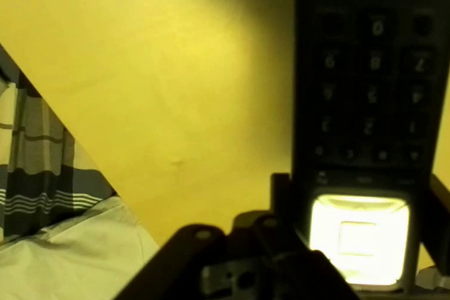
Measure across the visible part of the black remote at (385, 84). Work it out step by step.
Actual span ≈ 4.4 cm
Edge pixels: (295, 83), (446, 85)
Apparent span = √((446 − 295)² + (85 − 83)²) = 151 px
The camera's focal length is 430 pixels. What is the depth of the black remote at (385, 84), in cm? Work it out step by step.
Depth = focal length × actual span ÷ apparent span = 430 × 4.4 ÷ 151 = 12.5 cm
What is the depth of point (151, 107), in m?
0.265
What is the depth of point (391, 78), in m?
0.126
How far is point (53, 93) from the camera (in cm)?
25.1
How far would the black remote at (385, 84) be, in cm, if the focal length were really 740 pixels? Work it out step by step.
Depth = focal length × actual span ÷ apparent span = 740 × 4.4 ÷ 151 = 21.6 cm
